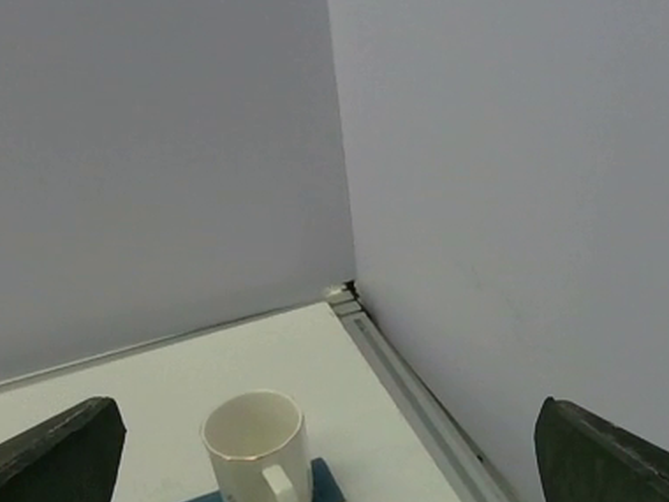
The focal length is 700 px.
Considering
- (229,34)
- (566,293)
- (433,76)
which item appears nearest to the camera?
(566,293)

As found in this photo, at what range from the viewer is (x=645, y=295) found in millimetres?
408

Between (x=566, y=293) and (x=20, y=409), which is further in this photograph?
(x=20, y=409)

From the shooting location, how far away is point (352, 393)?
28.73 inches

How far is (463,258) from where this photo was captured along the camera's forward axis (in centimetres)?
62.5

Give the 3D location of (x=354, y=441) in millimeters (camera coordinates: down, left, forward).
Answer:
(186, -20, 666)

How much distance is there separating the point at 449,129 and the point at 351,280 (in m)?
0.396

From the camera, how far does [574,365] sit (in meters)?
0.497

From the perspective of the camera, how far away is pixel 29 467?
10.2 cm

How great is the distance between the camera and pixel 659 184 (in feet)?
1.244

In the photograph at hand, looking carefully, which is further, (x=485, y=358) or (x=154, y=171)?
(x=154, y=171)

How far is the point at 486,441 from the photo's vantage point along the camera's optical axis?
2.198 feet

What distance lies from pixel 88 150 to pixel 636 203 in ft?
1.889

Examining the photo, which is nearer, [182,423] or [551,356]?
[551,356]

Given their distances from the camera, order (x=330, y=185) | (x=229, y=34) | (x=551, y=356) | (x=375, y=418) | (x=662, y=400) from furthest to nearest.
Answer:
(x=330, y=185)
(x=229, y=34)
(x=375, y=418)
(x=551, y=356)
(x=662, y=400)

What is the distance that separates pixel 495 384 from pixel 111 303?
0.481 metres

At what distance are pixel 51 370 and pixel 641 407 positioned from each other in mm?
683

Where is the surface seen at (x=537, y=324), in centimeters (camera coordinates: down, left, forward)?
(5.7, -15.6, 53.3)

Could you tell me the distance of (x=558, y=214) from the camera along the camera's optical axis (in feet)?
1.555

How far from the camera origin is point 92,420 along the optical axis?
0.426ft

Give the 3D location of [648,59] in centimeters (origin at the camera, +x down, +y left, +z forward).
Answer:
(-9.8, -16.2, 36.8)

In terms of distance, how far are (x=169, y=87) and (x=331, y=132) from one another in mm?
198

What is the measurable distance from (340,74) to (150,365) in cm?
40.6
